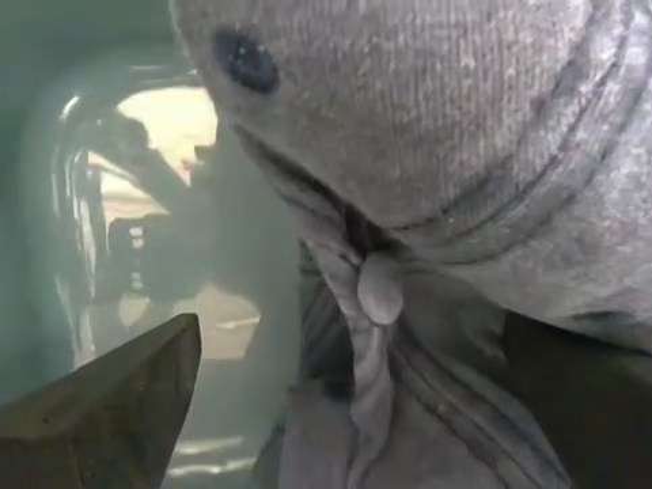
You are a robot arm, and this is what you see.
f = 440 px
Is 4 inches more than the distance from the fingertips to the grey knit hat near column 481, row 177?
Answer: yes
